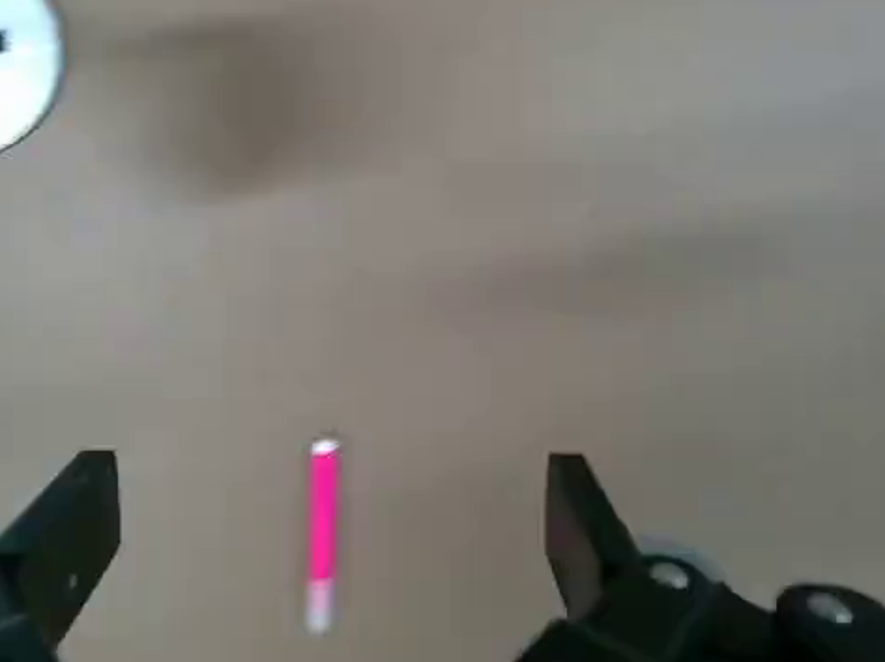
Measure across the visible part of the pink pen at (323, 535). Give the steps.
Real size ≈ 14.1 cm
Opposite edges: (321, 633), (325, 438)
Apparent size = √((325 − 321)² + (633 − 438)²) = 195 px
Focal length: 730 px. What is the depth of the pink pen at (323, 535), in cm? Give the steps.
Distance = focal length × real size ÷ apparent size = 730 × 14.1 ÷ 195 = 52.8 cm
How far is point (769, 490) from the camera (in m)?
0.508
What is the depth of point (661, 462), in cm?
50.6
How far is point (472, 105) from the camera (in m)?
0.492
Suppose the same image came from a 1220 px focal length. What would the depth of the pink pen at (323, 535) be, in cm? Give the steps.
Distance = focal length × real size ÷ apparent size = 1220 × 14.1 ÷ 195 = 88.2 cm
